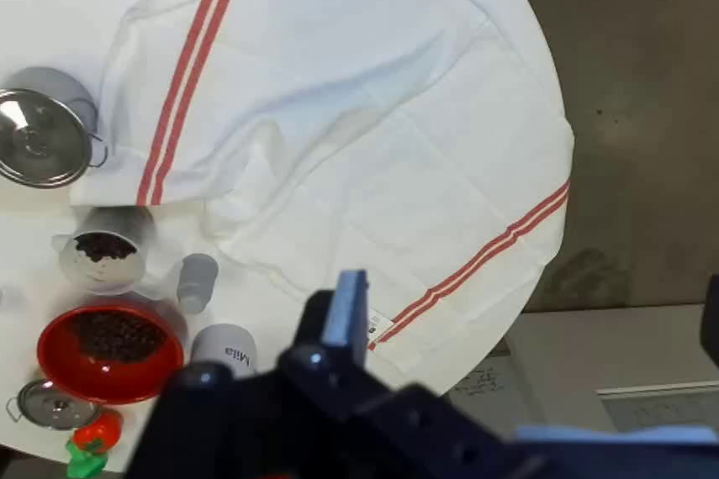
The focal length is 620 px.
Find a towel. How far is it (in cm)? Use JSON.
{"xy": [328, 103], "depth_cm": 66.1}
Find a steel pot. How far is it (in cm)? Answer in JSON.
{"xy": [33, 120], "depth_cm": 56.4}
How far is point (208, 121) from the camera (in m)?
0.660
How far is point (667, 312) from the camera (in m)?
2.023
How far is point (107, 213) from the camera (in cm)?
67.1
